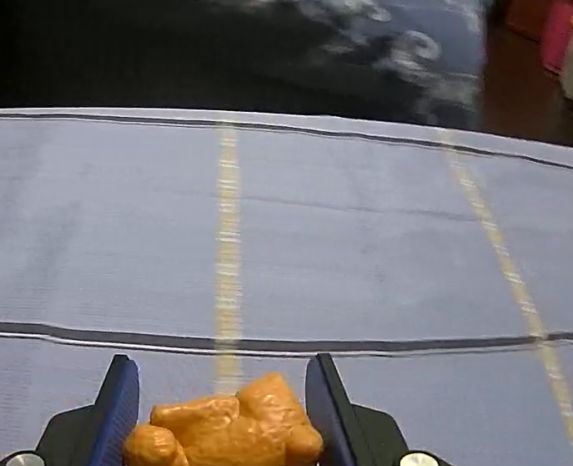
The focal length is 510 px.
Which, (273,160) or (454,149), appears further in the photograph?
(454,149)

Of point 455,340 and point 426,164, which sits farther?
point 426,164

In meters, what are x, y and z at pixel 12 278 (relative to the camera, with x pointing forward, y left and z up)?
(0.203, 0.121, -0.020)

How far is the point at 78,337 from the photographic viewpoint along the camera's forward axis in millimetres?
189

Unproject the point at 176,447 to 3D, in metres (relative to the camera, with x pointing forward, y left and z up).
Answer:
(0.097, 0.022, -0.044)

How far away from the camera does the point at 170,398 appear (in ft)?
0.588

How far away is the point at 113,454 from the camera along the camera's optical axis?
0.088m

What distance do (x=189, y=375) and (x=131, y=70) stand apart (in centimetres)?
41.5

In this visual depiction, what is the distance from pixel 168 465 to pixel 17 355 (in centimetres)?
11.4

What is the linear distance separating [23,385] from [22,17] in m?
0.510

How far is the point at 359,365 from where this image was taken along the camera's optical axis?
0.679ft

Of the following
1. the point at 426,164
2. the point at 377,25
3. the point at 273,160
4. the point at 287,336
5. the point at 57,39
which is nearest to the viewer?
the point at 287,336

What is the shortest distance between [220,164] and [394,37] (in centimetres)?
24.4

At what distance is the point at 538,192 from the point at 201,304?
0.261 metres

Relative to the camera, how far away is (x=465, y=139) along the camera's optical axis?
1.220 ft

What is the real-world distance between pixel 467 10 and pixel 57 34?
45.2 cm

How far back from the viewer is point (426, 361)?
21.4cm

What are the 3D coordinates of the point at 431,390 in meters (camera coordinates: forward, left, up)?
(0.203, -0.063, -0.066)

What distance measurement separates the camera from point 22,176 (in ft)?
0.827

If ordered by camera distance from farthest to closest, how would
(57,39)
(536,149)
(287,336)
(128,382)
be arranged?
(57,39), (536,149), (287,336), (128,382)

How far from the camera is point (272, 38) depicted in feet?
1.488

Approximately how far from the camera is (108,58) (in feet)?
1.668

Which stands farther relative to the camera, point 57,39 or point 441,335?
point 57,39
